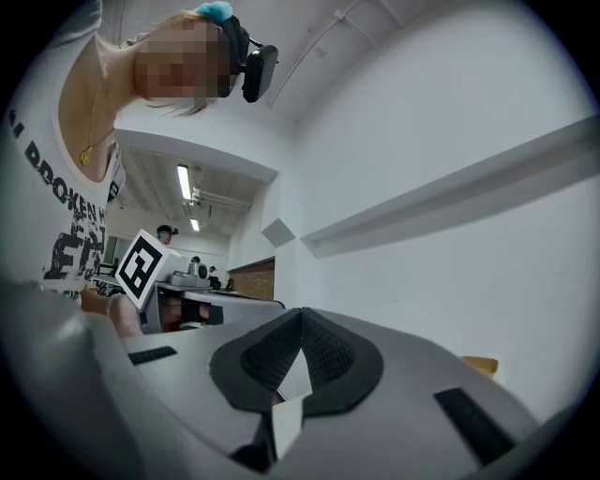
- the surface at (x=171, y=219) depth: 4887 millimetres.
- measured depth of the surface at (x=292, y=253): 1150 millimetres.
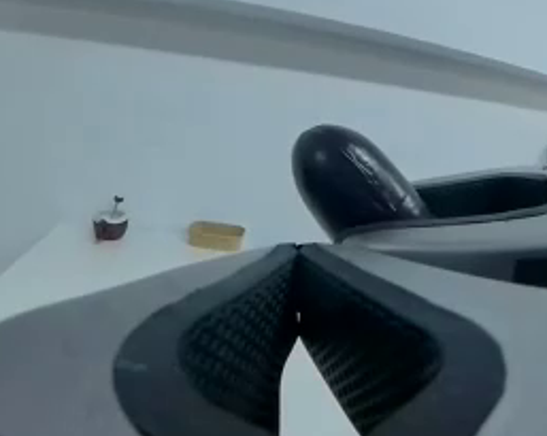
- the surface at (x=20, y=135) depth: 892 millimetres.
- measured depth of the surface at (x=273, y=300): 99 millimetres.
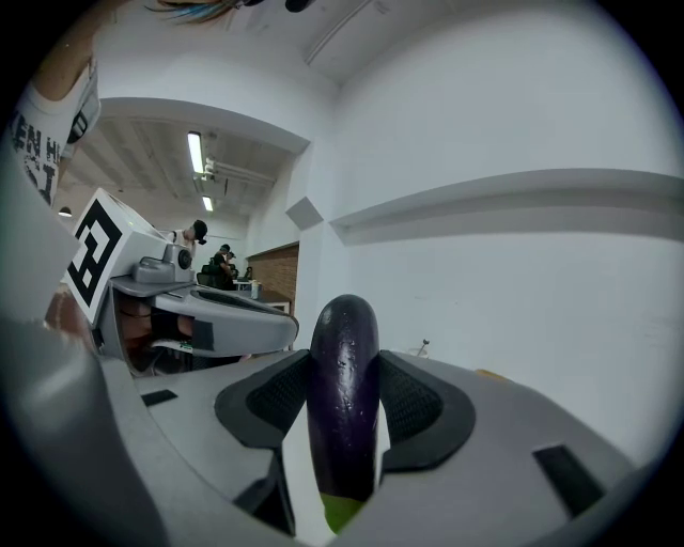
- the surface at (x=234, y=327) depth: 90 millimetres.
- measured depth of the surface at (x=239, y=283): 3470 millimetres.
